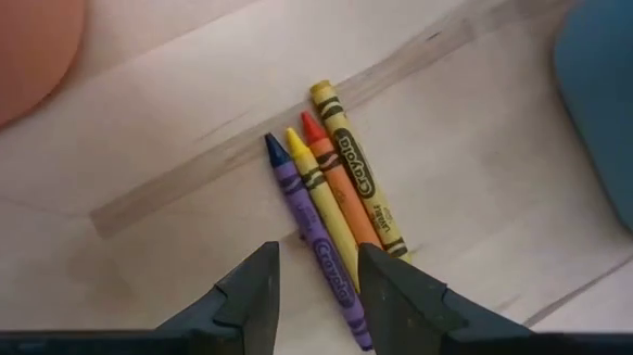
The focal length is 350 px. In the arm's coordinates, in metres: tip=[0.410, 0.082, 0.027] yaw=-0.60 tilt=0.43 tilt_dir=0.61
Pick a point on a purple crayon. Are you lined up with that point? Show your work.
Purple crayon: at (301, 204)
Spot straight below the gripper: (302, 248)
Offset right in the picture ≈ -0.001 m
Offset up in the picture ≈ 0.017 m
Picture right, in the arm's axes = (cos(yaw), sin(yaw)) = (cos(-0.60), sin(-0.60)) = (0.825, -0.565)
Picture up, in the arm's axes = (-sin(yaw), cos(yaw)) = (0.565, 0.825)
Move = offset right × picture right + offset up × picture up = -0.001 × (0.825, -0.565) + 0.017 × (0.565, 0.825) = (0.009, 0.015) m
New position = tip + move = (0.410, 0.082) + (0.009, 0.015) = (0.419, 0.097) m
Distance to move = √(0.009² + 0.015²) = 0.017 m
Lined up (within 0.02 m)? 0.017 < 0.02, so yes
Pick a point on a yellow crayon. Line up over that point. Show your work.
Yellow crayon: at (323, 91)
Spot straight below the gripper: (302, 248)
Offset right in the picture ≈ 0.006 m
Offset up in the picture ≈ 0.061 m
Picture right, in the arm's axes = (cos(yaw), sin(yaw)) = (cos(-0.60), sin(-0.60)) = (0.825, -0.565)
Picture up, in the arm's axes = (-sin(yaw), cos(yaw)) = (0.565, 0.825)
Move = offset right × picture right + offset up × picture up = 0.006 × (0.825, -0.565) + 0.061 × (0.565, 0.825) = (0.039, 0.047) m
New position = tip + move = (0.410, 0.082) + (0.039, 0.047) = (0.449, 0.129) m
Distance to move = √(0.039² + 0.047²) = 0.061 m
Lined up before moving (within 0.02 m)? 0.061 ≥ 0.02, so no
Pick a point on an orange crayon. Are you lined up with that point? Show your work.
Orange crayon: at (320, 144)
Spot straight below the gripper: (302, 248)
Offset right in the picture ≈ 0.006 m
Offset up in the picture ≈ 0.041 m
Picture right, in the arm's axes = (cos(yaw), sin(yaw)) = (cos(-0.60), sin(-0.60)) = (0.825, -0.565)
Picture up, in the arm's axes = (-sin(yaw), cos(yaw)) = (0.565, 0.825)
Move = offset right × picture right + offset up × picture up = 0.006 × (0.825, -0.565) + 0.041 × (0.565, 0.825) = (0.028, 0.030) m
New position = tip + move = (0.410, 0.082) + (0.028, 0.030) = (0.438, 0.112) m
Distance to move = √(0.028² + 0.030²) = 0.041 m
Lined up (within 0.02 m)? 0.041 ≥ 0.02, so no
